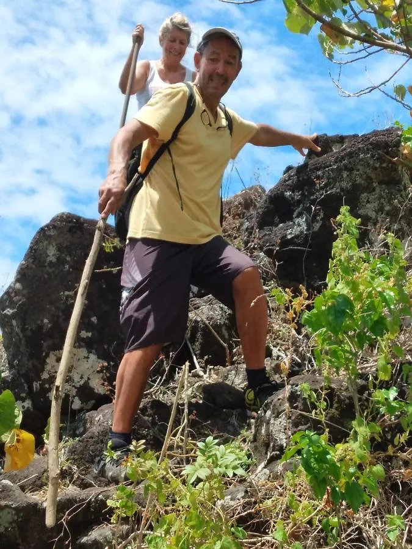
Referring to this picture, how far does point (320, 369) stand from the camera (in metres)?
3.51

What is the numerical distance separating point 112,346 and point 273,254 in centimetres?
134

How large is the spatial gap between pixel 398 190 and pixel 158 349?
231cm

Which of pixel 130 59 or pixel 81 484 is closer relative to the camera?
pixel 81 484

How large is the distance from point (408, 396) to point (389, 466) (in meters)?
0.34

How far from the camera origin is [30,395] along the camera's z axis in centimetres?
457

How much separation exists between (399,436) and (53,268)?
2.94 metres

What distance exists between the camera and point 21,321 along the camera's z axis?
15.2ft

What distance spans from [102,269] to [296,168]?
1.65 metres

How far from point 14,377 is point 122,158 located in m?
2.10

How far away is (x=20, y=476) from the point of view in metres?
3.56

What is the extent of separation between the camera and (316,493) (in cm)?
214

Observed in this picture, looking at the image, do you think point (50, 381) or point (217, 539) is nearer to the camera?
point (217, 539)

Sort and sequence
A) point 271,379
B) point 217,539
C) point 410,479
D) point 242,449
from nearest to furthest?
point 217,539 < point 410,479 < point 242,449 < point 271,379

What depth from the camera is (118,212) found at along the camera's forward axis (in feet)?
12.4

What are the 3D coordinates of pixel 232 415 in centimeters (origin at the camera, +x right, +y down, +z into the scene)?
(15, 80, 372)

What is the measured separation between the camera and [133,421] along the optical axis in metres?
3.32

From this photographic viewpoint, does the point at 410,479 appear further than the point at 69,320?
No

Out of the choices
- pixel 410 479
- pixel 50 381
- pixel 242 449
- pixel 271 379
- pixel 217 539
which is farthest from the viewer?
pixel 50 381

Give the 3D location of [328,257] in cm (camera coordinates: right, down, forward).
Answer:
(87, -12, 469)

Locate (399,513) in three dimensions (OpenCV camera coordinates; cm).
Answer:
(75, 92, 253)

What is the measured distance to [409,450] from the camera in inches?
103

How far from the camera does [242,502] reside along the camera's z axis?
2.64 meters
